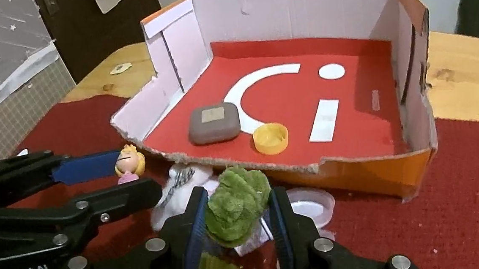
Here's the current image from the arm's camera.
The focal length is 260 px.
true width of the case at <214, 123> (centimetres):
4.8
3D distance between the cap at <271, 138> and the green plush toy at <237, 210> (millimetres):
132
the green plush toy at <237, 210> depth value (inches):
4.0
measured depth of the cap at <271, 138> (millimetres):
227
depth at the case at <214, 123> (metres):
0.237
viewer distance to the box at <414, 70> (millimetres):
186
